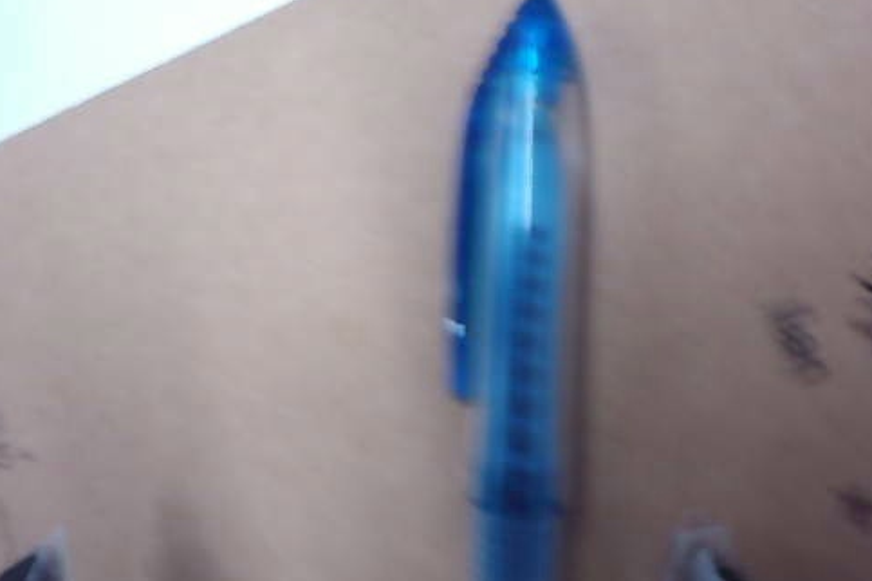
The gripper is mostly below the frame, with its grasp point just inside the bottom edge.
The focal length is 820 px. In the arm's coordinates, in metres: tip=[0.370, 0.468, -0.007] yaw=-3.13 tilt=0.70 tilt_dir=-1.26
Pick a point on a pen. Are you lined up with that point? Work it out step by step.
Pen: at (522, 356)
Where the gripper would land if it went straight down: (422, 510)
Error right in the image ≈ 0.016 m
Error up in the image ≈ 0.023 m
Image right, in the arm's axes = (cos(yaw), sin(yaw)) = (cos(-3.13), sin(-3.13)) = (-1.000, -0.012)
Image up, in the arm's axes = (-sin(yaw), cos(yaw)) = (0.012, -1.000)
Move = error right × image right + error up × image up = 0.016 × (-1.000, -0.012) + 0.023 × (0.012, -1.000) = (-0.016, -0.023) m
Goal = tip + move = (0.370, 0.468) + (-0.016, -0.023) = (0.354, 0.445) m
Length of the move = √((-0.016)² + (-0.023)²) = 0.028 m
Lined up (within 0.02 m)? 0.028 ≥ 0.02, so no
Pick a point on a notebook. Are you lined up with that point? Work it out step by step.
Notebook: at (208, 356)
Where the gripper would land if it went straight down: (422, 510)
Error right in the image ≈ -0.037 m
Error up in the image ≈ 0.021 m
Image right, in the arm's axes = (cos(yaw), sin(yaw)) = (cos(-3.13), sin(-3.13)) = (-1.000, -0.012)
Image up, in the arm's axes = (-sin(yaw), cos(yaw)) = (0.012, -1.000)
Move = error right × image right + error up × image up = -0.037 × (-1.000, -0.012) + 0.021 × (0.012, -1.000) = (0.037, -0.021) m
Goal = tip + move = (0.370, 0.468) + (0.037, -0.021) = (0.407, 0.447) m
Length of the move = √(0.037² + (-0.021)²) = 0.043 m
Lined up (within 0.02 m)? 0.043 ≥ 0.02, so no
